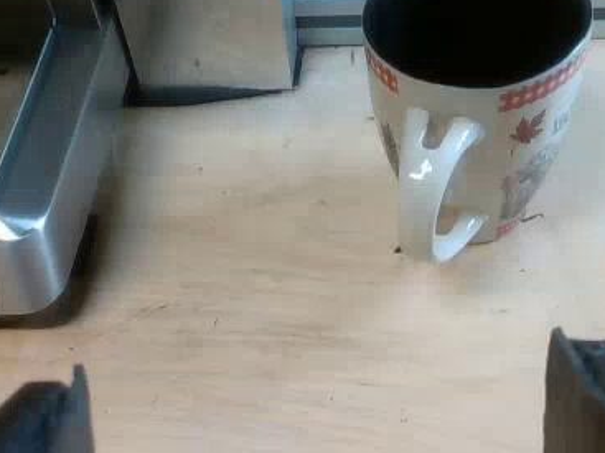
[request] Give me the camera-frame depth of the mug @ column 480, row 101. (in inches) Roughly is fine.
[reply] 14
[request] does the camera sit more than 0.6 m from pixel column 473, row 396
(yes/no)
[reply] no
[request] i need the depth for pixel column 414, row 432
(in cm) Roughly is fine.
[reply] 37
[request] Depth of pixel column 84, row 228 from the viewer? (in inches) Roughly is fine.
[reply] 18
